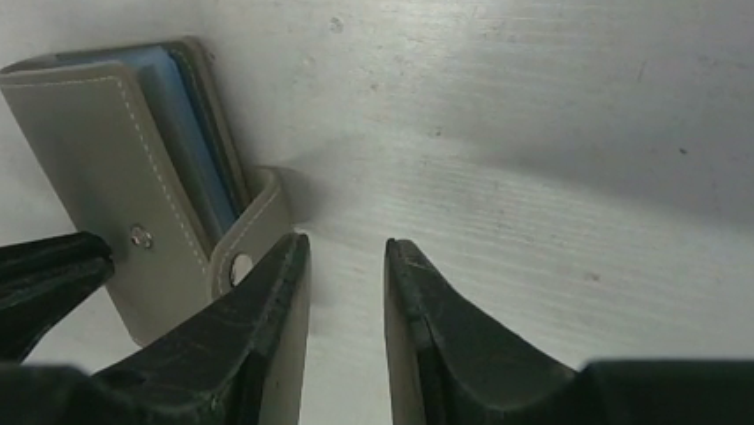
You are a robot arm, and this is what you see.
how far left or right do the fingers have to go to be in line with the grey card holder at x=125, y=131
In cm, please. left by 5.7cm
Forward distance along the gripper's pointing direction, fingertips to the grey card holder, in cm? roughly 3.9cm
